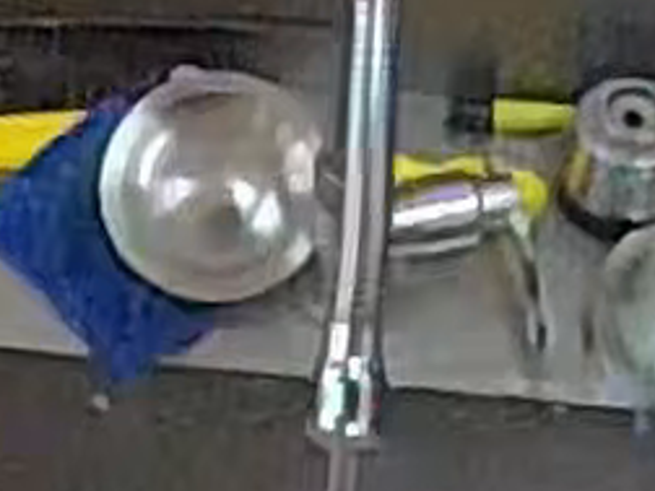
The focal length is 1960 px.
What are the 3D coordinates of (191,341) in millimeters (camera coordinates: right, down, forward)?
(-52, 36, 750)

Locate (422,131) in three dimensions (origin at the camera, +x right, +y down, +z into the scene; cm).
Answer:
(3.9, -4.7, 79.4)

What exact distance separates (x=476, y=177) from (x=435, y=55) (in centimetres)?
9.1

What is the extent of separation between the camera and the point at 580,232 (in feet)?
2.441

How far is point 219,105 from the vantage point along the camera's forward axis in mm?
725

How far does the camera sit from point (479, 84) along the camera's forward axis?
787 millimetres

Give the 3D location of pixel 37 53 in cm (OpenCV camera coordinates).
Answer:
(-11.6, -7.7, 78.2)

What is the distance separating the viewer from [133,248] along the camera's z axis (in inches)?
29.18

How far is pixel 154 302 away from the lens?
748mm

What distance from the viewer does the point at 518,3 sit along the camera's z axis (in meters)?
0.777

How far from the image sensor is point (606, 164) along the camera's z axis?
717mm

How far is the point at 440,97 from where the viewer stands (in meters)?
0.791

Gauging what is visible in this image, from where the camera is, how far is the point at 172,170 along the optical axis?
0.732 meters
